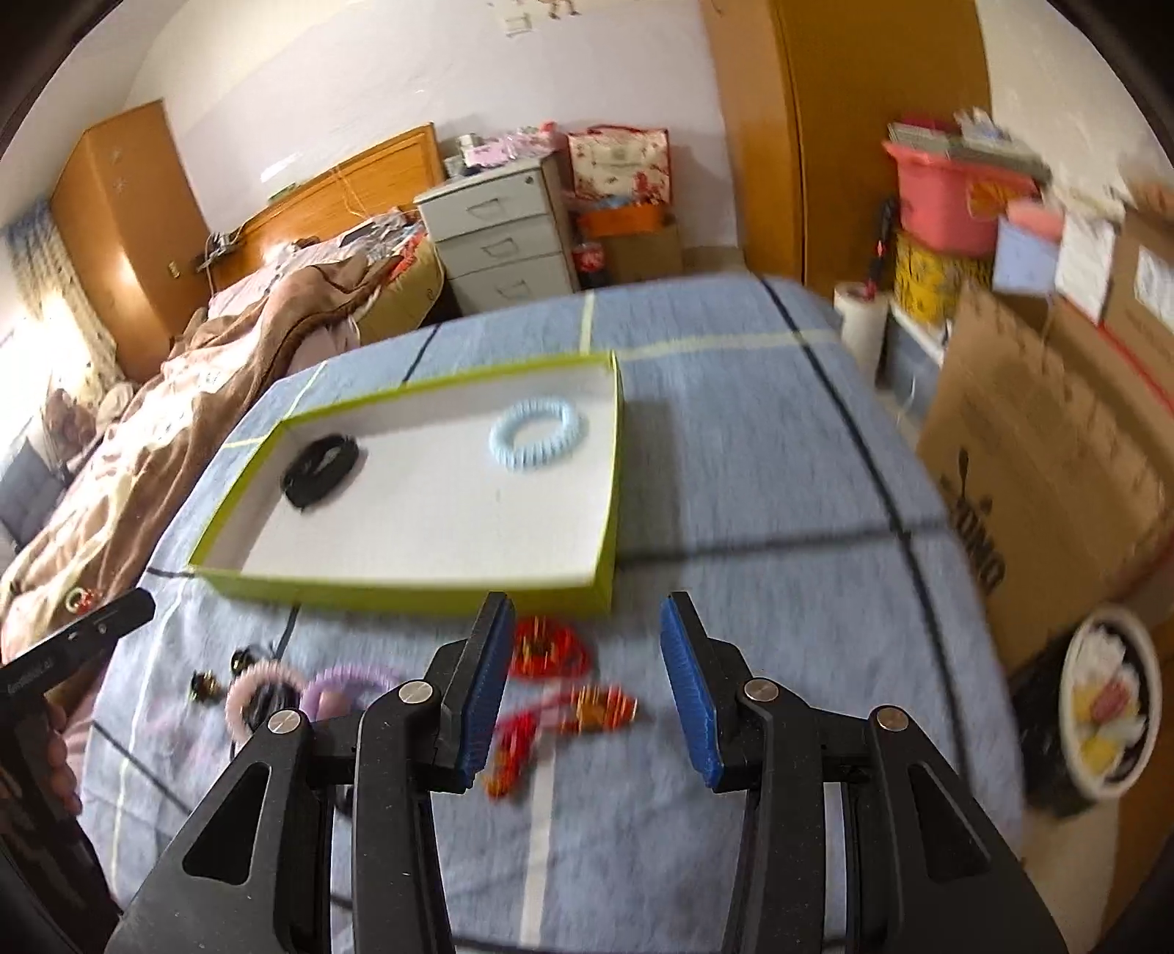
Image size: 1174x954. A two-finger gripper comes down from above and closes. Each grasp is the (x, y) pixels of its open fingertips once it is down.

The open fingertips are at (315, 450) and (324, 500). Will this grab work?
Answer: Yes

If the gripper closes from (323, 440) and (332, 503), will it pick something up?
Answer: No

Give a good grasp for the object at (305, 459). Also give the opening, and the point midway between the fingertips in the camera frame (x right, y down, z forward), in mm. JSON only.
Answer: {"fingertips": [[284, 505], [364, 440]], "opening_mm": 76, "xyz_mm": [-183, -15, 280]}

